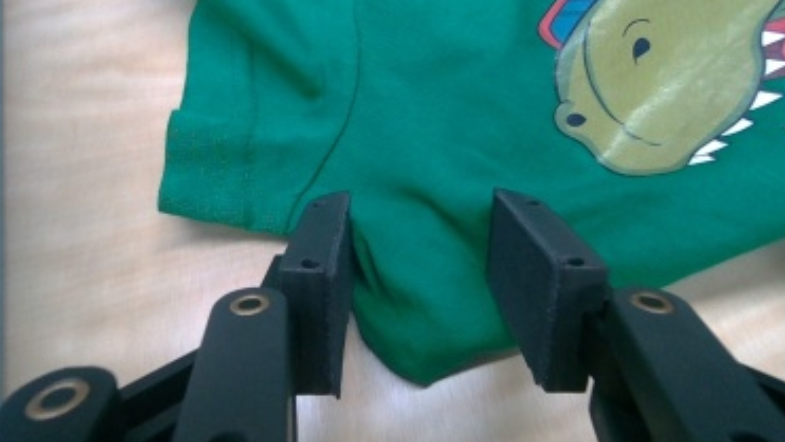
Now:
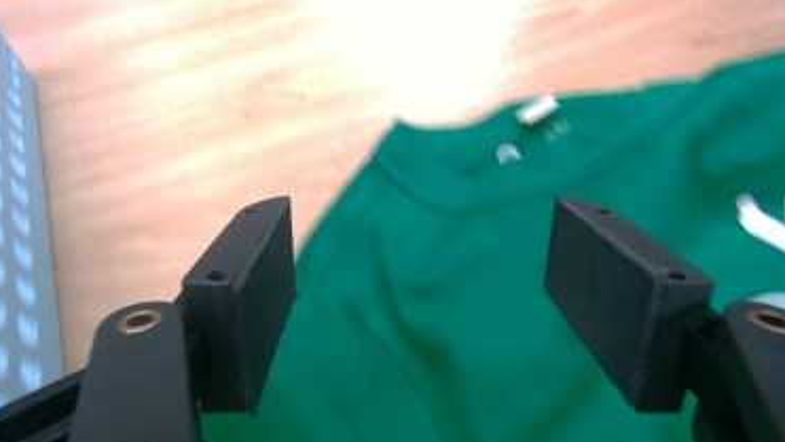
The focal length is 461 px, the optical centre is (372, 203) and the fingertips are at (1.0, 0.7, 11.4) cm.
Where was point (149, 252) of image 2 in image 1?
[117, 87]
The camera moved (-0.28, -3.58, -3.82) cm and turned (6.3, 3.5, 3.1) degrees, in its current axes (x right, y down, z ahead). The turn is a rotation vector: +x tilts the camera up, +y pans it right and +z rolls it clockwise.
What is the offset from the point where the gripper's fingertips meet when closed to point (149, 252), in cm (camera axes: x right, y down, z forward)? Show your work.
In image 1: (117, 87)
Lens distortion: small
With the camera's turn undone = (117, 87) rotated by (-6.3, -3.5, -3.1) degrees = (80, 151)
Parallax in y = 151 - 252 = -101 px
Pixels from centre = 151 - 203 = -52 px
Depth = (focal length * move down - pixels from centre * move ahead) / parallax = (461 * (-3.58) - (-52) * (-3.82)) / (-101) = (-1650.38 - 198.64) / (-101) = -1849.02 / (-101) = 18.3 cm
Right of the camera = (x - centre x) * depth / focal length = (149 - 372) * 18.3 / 461 = -8.9 cm
Down from the camera = (y - centre y) * depth / focal length = (252 - 203) * 18.3 / 461 = 1.9 cm
From the fingertips = (right, down, depth) - fingertips = (-8.9, 1.9, 18.3) - (1.0, 0.7, 11.4) = (-9.9, 1.2, 6.9) cm
Between the fingers? no
